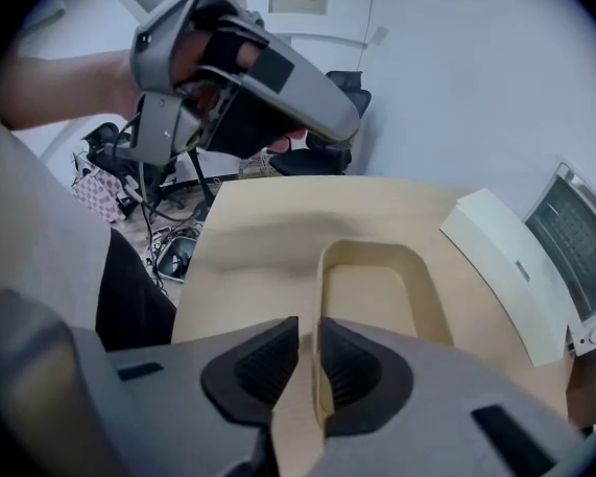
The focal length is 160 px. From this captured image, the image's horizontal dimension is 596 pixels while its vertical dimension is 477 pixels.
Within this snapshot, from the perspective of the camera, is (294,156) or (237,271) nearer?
(237,271)

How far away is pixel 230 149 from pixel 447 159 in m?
1.053

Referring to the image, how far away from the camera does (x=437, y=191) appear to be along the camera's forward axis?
1.056 feet

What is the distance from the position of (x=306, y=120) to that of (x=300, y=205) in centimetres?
18.6

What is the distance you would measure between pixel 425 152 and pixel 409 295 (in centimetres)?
108.3

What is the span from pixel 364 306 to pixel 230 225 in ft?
0.709

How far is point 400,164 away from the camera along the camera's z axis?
1004mm

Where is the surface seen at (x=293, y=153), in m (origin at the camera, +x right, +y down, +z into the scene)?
(-0.043, -0.737, 1.281)

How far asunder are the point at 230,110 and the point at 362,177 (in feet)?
1.045

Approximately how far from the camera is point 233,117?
4.26 inches

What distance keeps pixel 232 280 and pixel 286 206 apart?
14.9cm

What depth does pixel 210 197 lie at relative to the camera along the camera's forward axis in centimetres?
137.6

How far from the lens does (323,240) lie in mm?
215

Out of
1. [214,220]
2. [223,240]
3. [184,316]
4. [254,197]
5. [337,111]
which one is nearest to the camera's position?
[337,111]

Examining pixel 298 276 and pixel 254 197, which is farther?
pixel 254 197

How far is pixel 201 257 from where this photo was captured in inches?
7.76

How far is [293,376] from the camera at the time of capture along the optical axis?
11.2cm

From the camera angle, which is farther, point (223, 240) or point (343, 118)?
point (223, 240)

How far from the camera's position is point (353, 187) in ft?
1.016

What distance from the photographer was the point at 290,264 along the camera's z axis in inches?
7.45

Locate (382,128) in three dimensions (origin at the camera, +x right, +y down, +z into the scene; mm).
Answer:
(725, -970, 1108)

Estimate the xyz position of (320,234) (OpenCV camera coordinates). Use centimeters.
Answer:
(3.3, -0.6, 22.2)

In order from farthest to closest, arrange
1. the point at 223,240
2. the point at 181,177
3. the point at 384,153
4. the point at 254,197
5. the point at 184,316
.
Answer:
the point at 181,177, the point at 384,153, the point at 254,197, the point at 223,240, the point at 184,316
